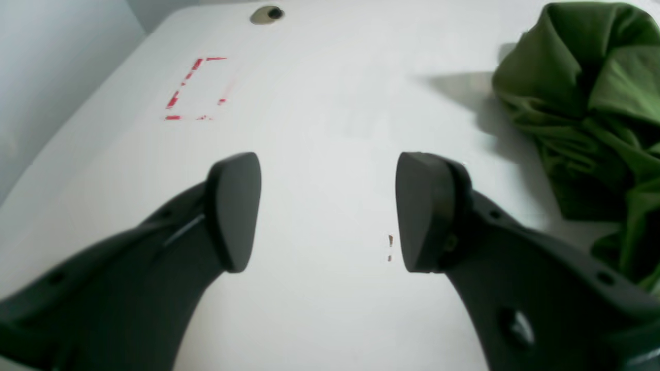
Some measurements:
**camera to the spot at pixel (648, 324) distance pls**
4.3 cm or so.

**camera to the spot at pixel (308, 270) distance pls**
22.8 cm or so.

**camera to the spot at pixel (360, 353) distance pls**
18.8 cm or so.

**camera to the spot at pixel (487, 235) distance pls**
7.3 cm or so.

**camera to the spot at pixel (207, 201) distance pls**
8.0 cm or so.

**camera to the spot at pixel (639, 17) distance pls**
24.3 cm or so.

